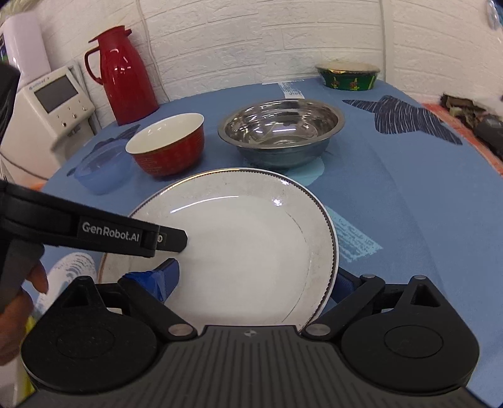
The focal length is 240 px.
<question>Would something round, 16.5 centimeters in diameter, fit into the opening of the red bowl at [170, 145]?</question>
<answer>nope</answer>
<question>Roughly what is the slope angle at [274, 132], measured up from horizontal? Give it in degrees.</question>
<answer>42°</answer>
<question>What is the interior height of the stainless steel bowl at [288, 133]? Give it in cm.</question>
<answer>3.3 centimeters</answer>
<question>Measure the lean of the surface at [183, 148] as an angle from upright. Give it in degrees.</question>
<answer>14°</answer>
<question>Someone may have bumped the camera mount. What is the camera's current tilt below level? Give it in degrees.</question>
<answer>41°</answer>
